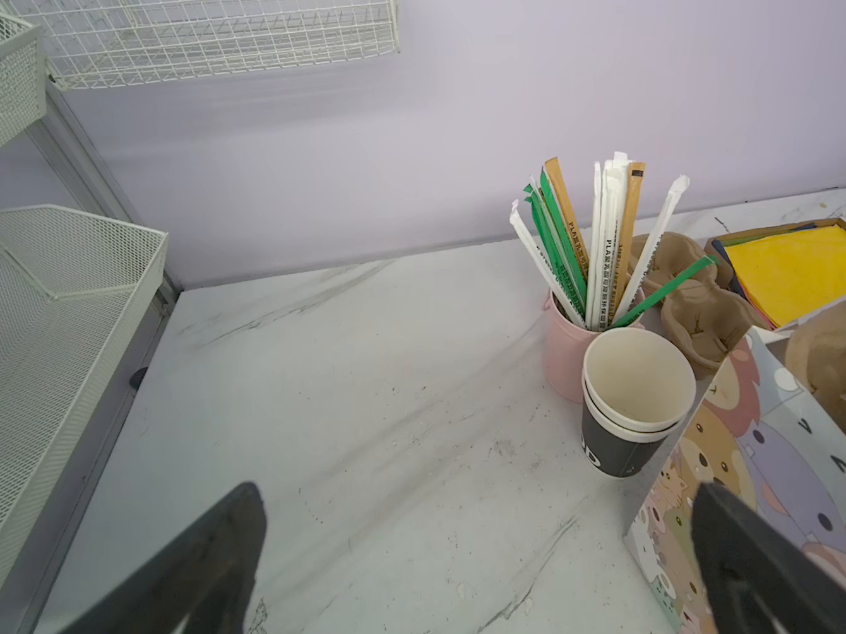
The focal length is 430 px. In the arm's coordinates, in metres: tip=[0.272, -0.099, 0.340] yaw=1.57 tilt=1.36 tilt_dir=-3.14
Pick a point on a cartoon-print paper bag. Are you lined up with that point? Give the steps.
Cartoon-print paper bag: pixel (762, 441)
Spot straight below the gripper: below the picture
Error right in the picture ≈ 0.126 m
Error up in the picture ≈ 0.062 m
Picture right, in the arm's axes = (cos(yaw), sin(yaw)) = (cos(1.57), sin(1.57)) = (0.001, 1.000)
Picture up, in the arm's axes = (-sin(yaw), cos(yaw)) = (-1.000, 0.001)
Move = error right × picture right + error up × picture up = 0.126 × (0.001, 1.000) + 0.062 × (-1.000, 0.001) = (-0.062, 0.126) m
Target = tip + move = (0.272, -0.099) + (-0.062, 0.126) = (0.210, 0.027) m
Distance to move = √((-0.062)² + 0.126²) = 0.140 m
Lined up (within 0.02 m)? 0.140 ≥ 0.02, so no
